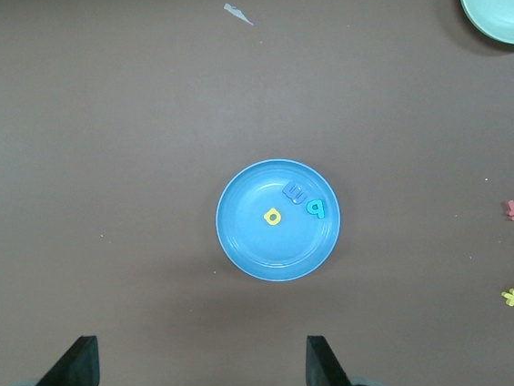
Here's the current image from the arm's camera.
Input: Distance, please: fingertips to the blue plate near (259, 252).
Output: 16.8 in
